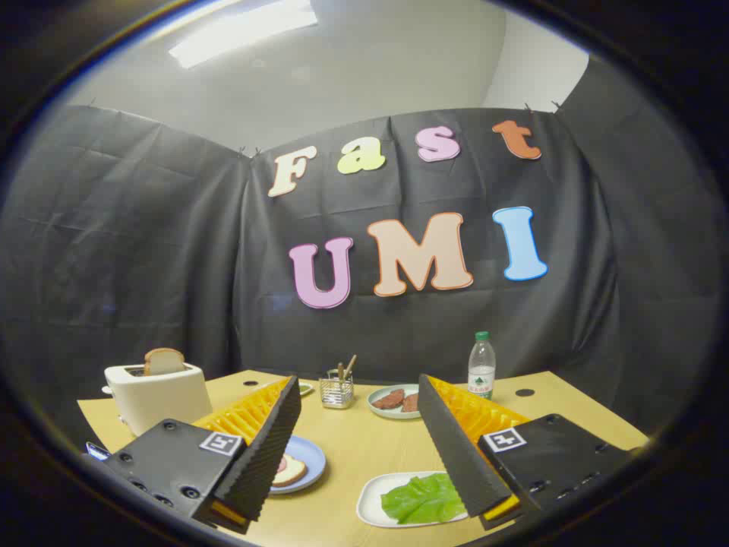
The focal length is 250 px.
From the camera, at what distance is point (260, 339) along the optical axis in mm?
1097

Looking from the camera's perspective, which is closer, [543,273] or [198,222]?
[543,273]

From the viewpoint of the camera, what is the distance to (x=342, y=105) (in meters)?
1.15

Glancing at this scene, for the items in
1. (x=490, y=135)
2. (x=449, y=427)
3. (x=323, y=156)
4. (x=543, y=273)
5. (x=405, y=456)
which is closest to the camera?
(x=449, y=427)

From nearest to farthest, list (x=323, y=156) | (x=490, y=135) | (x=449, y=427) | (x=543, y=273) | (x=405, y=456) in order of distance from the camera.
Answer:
(x=449, y=427)
(x=405, y=456)
(x=543, y=273)
(x=490, y=135)
(x=323, y=156)

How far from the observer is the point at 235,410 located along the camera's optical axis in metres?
0.09

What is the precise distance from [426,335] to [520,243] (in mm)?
541

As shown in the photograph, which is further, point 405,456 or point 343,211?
point 343,211

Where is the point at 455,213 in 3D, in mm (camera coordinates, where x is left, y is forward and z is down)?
(-356, 910, -275)

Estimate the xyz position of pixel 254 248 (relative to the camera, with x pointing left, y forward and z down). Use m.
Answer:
(0.556, 1.175, -0.152)

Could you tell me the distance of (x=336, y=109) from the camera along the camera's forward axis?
3.815 ft

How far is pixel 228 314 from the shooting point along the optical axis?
106.9 cm

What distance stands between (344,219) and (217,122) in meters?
1.23

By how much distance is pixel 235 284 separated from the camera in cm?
113.1

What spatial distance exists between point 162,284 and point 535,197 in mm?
1606

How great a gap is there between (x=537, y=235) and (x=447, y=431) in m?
0.97

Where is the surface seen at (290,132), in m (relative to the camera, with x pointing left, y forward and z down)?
(0.465, 1.291, -1.030)

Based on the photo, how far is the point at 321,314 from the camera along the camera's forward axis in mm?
1025

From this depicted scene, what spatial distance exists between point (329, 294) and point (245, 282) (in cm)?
44.4

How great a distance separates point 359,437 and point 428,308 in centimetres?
58.8

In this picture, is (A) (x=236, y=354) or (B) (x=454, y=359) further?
(A) (x=236, y=354)

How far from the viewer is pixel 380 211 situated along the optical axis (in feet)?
3.31

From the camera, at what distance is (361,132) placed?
1120 mm
